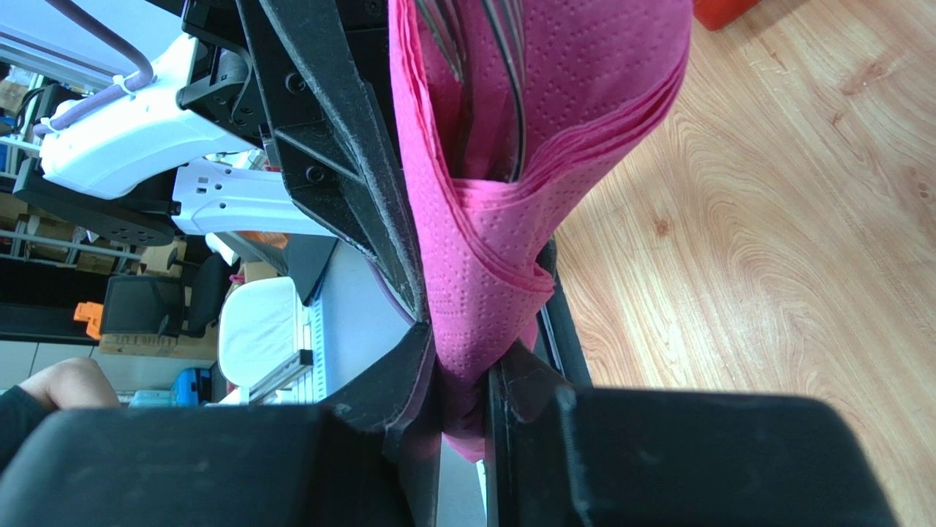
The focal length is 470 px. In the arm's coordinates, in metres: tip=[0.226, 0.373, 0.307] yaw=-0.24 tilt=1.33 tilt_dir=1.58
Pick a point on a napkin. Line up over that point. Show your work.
Napkin: pixel (605, 45)
Spot straight below the gripper: (752, 379)
Error right in the picture ≈ 0.083 m, after correcting for the viewing angle (in raw pixels, the point is left of the landing spot)
Error up in the picture ≈ 0.017 m
Picture right, in the arm's axes = (cos(yaw), sin(yaw)) = (cos(-0.24), sin(-0.24)) = (0.971, -0.238)
Picture up, in the arm's axes = (-sin(yaw), cos(yaw)) = (0.238, 0.971)
Move = error right × picture right + error up × picture up = 0.083 × (0.971, -0.238) + 0.017 × (0.238, 0.971) = (0.085, -0.003) m
Target = tip + move = (0.226, 0.373) + (0.085, -0.003) = (0.311, 0.370) m
Length of the move = √(0.085² + (-0.003)²) = 0.085 m
Lined up already (within 0.02 m)? 0.085 ≥ 0.02, so no
